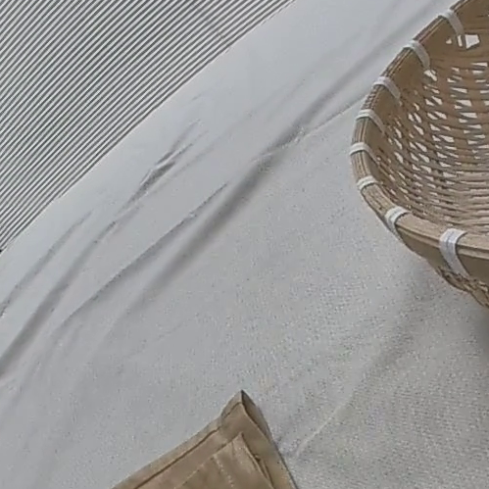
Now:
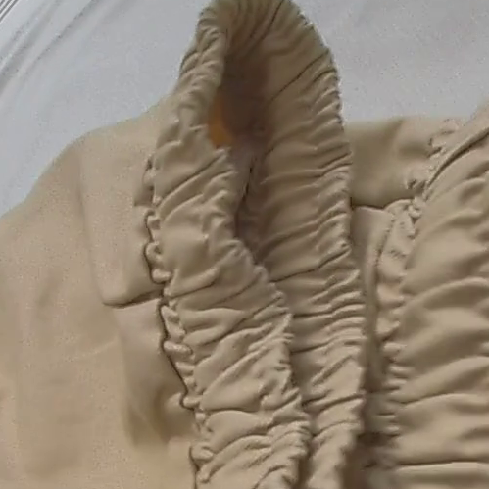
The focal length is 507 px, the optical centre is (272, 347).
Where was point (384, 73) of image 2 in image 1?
[357, 486]
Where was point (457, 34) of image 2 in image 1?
[406, 472]
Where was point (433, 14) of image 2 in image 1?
[392, 443]
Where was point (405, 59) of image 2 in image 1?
[369, 484]
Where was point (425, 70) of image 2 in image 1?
out of view
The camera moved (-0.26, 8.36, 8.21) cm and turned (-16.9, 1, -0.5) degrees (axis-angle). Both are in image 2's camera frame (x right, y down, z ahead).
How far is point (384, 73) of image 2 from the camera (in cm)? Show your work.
Same point in image 1: (357, 486)
Lens distortion: too large to triangulate
Estimated depth ≈ 14.6 cm
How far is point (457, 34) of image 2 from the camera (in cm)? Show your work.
Same point in image 1: (406, 472)
Lens distortion: too large to triangulate
Estimated depth ≈ 13.1 cm
